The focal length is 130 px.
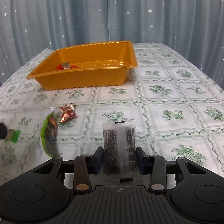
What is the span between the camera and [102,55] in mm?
416

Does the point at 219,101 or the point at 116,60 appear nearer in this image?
the point at 219,101

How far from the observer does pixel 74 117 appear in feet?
0.770

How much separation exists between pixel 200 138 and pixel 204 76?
28.0 centimetres

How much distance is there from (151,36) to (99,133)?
0.737 meters

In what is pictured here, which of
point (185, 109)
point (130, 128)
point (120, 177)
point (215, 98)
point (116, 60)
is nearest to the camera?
point (120, 177)

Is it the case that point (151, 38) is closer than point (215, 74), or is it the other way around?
point (151, 38)

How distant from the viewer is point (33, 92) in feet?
1.099

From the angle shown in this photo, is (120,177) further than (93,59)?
No

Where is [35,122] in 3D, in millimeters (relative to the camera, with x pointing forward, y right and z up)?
(236, -161, -19)

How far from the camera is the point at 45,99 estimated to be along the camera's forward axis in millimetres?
295

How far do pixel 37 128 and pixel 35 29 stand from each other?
2.707 ft

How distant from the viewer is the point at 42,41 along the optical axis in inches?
27.51

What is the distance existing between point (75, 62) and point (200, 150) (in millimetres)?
454

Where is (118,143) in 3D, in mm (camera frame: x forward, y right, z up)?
(143, 7, -35)

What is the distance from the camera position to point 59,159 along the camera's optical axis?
0.271 feet

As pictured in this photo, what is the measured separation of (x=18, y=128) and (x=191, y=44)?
1.053 meters

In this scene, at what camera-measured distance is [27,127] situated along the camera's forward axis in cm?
22.5

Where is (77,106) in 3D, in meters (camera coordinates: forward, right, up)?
(0.261, -0.071, 0.012)

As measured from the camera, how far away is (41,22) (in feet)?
1.971

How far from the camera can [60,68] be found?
372 millimetres

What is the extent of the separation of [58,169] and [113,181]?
74 millimetres

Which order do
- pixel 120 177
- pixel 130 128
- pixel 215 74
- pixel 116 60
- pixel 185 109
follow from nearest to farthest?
1. pixel 120 177
2. pixel 130 128
3. pixel 185 109
4. pixel 116 60
5. pixel 215 74
